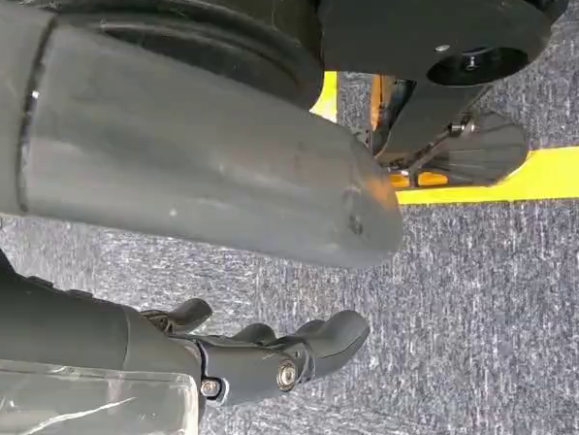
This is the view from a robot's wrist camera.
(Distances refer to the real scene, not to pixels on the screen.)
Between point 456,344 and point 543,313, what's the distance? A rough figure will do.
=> About 5 inches
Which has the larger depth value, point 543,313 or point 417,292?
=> Point 417,292
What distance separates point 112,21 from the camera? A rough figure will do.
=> About 4 inches
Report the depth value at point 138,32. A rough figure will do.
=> About 4 inches
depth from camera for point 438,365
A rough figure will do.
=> About 26 inches
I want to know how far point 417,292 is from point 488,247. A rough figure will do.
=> About 5 inches
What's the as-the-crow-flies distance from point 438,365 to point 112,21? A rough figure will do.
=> About 27 inches
